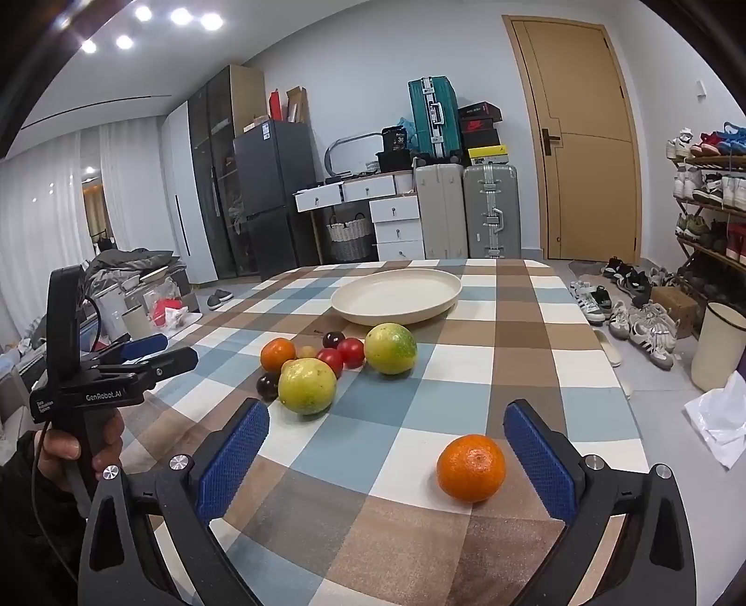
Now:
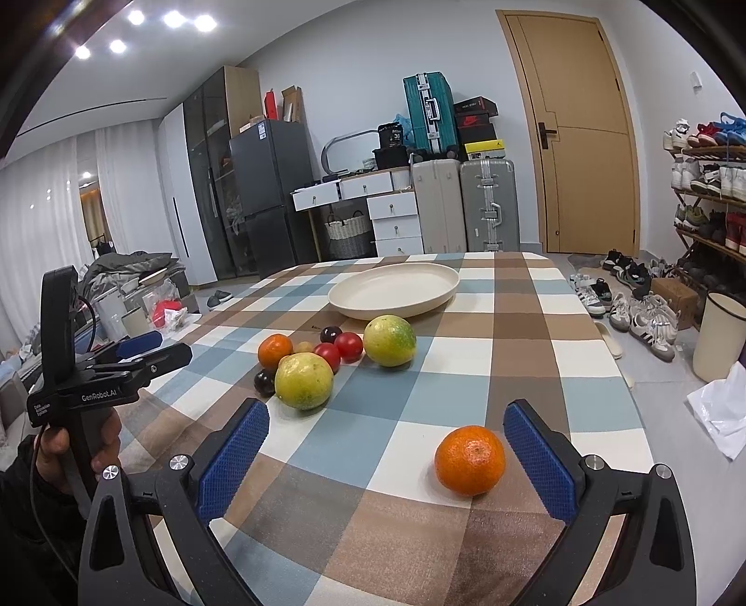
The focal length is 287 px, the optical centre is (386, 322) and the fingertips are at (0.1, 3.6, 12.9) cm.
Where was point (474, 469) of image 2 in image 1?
[476, 477]
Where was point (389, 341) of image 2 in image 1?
[389, 350]
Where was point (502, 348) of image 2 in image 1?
[503, 357]
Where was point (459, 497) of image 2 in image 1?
[460, 504]
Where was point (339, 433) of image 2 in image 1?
[341, 439]
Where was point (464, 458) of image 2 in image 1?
[466, 466]
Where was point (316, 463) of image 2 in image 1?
[318, 468]
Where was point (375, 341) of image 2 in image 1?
[375, 351]
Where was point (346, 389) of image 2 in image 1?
[348, 394]
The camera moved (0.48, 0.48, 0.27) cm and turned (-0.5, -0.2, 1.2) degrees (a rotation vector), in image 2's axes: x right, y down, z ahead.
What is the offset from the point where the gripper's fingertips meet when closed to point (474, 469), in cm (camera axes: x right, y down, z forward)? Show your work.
In image 1: (476, 477)
Lens distortion: too large to triangulate
Depth ≈ 15.8 cm
Right of the camera ≈ 5.6 cm
Down from the camera ≈ 9.3 cm
From the fingertips = (right, down, depth) − fingertips = (5.6, 9.3, 15.8) − (0.1, 3.6, 12.9) = (5.5, 5.7, 2.9) cm
Would the fingertips close on that exact spot? no
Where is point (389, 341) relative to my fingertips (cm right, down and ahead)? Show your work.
In image 1: (389, 350)
Lens distortion: small
Without the rotation = (389, 350) rotated by (0.5, 0.2, -1.2) degrees = (391, 347)
Shift in y = 347 − 341 = 6 px, too small to triangulate
Depth ≈ 30.4 cm
Right of the camera = (x − centre x) × depth / focal length = (389 − 386) × 30.4 / 287 = 0.3 cm
Down from the camera = (y − centre y) × depth / focal length = (341 − 322) × 30.4 / 287 = 2.0 cm
From the fingertips = (right, down, depth) − fingertips = (0.3, 2.0, 30.4) − (0.1, 3.6, 12.9) = (0.2, -1.6, 17.5) cm
Would the fingertips close on that exact spot? no
